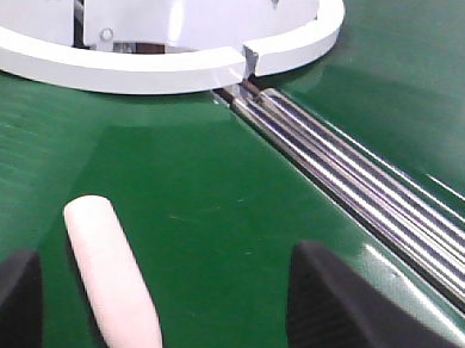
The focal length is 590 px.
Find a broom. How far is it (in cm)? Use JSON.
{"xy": [121, 292], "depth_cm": 38.5}
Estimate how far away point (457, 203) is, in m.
0.599
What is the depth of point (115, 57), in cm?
69.1
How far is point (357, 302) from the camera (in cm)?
9.5
